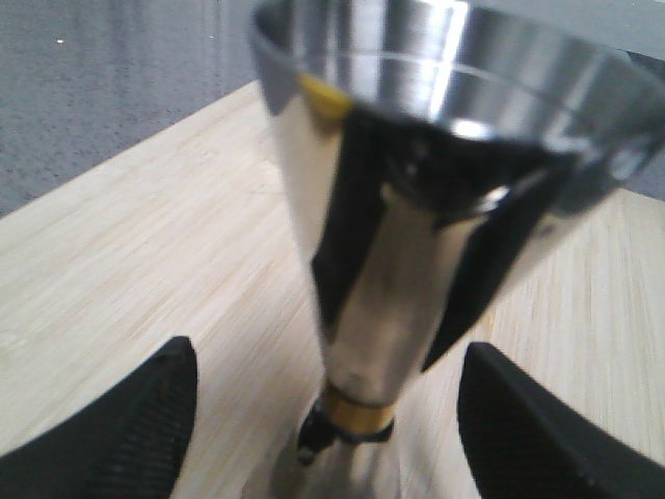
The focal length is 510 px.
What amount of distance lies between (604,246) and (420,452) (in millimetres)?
156

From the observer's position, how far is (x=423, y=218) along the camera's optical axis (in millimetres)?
61

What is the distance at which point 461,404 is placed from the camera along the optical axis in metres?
0.115

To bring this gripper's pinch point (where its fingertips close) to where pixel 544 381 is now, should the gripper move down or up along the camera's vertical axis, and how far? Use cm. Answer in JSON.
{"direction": "down", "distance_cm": 1.9}

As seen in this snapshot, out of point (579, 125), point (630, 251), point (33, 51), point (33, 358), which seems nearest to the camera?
point (579, 125)

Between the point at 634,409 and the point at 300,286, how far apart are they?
0.396 ft

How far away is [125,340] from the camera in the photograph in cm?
16.3

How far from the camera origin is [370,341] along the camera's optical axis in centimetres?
7.7

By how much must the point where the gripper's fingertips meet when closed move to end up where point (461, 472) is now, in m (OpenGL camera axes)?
(0.036, -0.035, -0.028)

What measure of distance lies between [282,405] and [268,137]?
173mm

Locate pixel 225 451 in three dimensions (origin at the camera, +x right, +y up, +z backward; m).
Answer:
(-0.029, -0.060, -0.139)

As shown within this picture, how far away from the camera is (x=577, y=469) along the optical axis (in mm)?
69

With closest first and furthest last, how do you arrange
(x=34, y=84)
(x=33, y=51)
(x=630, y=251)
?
(x=630, y=251) < (x=34, y=84) < (x=33, y=51)

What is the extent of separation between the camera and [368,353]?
8.0 cm

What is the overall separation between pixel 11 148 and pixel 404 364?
10.63 inches

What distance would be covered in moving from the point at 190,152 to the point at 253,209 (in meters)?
0.057

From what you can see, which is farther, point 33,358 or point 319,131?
point 33,358

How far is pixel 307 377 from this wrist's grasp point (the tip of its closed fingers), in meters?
0.047

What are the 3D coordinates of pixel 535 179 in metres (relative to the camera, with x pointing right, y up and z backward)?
(0.025, 0.006, -0.064)

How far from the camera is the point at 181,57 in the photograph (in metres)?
0.416

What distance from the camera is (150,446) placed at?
0.085 meters

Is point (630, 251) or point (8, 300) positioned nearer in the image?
point (8, 300)

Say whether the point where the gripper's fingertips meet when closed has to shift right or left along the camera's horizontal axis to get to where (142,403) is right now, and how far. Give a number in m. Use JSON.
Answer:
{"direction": "left", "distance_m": 0.030}

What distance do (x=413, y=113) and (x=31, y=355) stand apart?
131 mm

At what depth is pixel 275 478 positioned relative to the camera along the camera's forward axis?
135mm

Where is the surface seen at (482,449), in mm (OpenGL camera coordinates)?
(29, -43, -101)

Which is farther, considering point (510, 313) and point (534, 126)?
point (510, 313)
